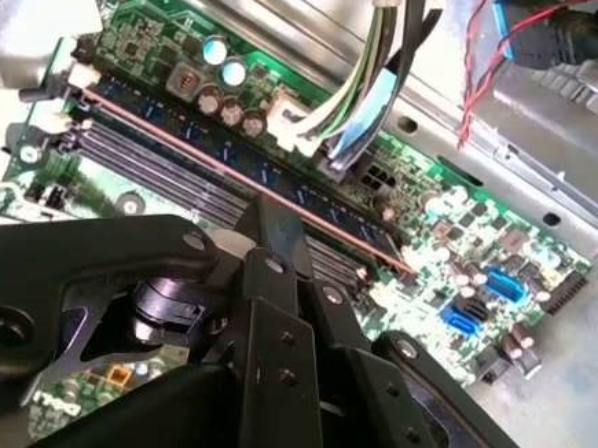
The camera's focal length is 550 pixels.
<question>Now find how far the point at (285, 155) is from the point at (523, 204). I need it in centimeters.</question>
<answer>roughly 11.3 cm</answer>
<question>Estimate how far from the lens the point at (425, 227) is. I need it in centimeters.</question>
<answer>24.2 cm.</answer>
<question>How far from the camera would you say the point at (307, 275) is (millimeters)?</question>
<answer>Its depth is about 133 mm.</answer>
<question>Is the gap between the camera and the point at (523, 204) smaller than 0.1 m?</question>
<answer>No.</answer>
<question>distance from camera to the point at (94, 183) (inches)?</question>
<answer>Looks like 8.4 in.</answer>
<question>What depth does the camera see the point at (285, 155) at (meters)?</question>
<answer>0.215 m, roughly.</answer>
